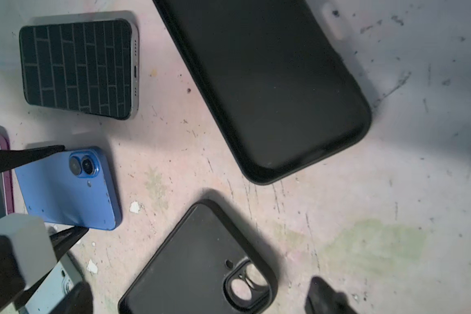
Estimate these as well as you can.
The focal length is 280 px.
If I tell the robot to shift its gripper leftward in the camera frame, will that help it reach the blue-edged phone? yes
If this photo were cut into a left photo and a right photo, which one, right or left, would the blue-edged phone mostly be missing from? right
